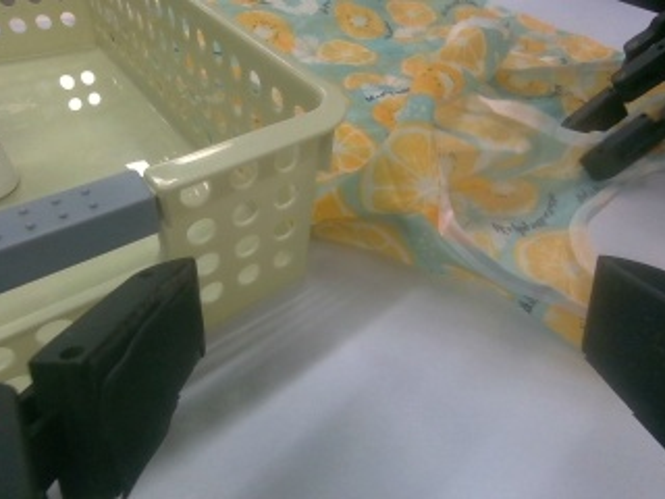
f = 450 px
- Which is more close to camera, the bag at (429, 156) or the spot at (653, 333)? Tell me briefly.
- Closer: the spot at (653, 333)
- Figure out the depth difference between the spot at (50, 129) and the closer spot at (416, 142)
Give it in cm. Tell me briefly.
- By about 7.4 cm.
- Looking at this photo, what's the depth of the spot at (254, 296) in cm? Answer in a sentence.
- It's 17.6 cm away.
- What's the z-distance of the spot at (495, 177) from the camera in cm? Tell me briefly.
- Around 24.1 cm.
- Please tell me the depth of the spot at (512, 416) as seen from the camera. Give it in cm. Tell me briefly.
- Depth: 16.2 cm.
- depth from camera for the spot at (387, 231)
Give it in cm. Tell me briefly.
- Somewhere near 19.4 cm.
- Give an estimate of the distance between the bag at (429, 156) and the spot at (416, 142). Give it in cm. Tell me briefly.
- Estimated: 0.8 cm.
